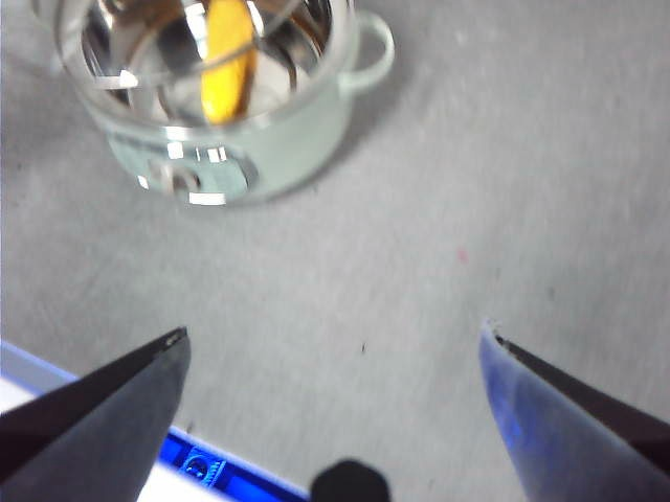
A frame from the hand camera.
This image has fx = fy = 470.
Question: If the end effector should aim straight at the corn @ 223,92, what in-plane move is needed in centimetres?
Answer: 10.7 centimetres to the left, 5.0 centimetres up.

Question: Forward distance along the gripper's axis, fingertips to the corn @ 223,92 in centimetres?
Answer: Approx. 33.6 centimetres.

